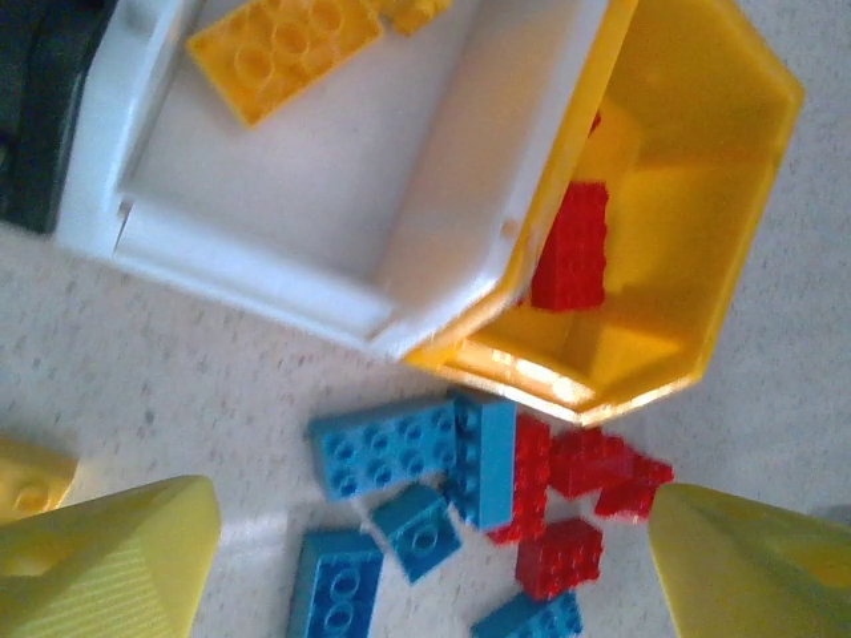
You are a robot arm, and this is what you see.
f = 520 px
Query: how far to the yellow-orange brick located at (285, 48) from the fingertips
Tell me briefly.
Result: From the end effector fingertips to the yellow-orange brick located at (285, 48) it is 16.1 cm.
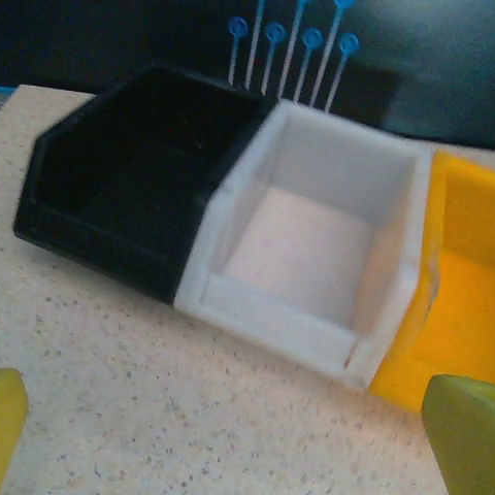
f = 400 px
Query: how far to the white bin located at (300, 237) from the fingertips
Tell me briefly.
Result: From the end effector fingertips to the white bin located at (300, 237) it is 24.5 cm.
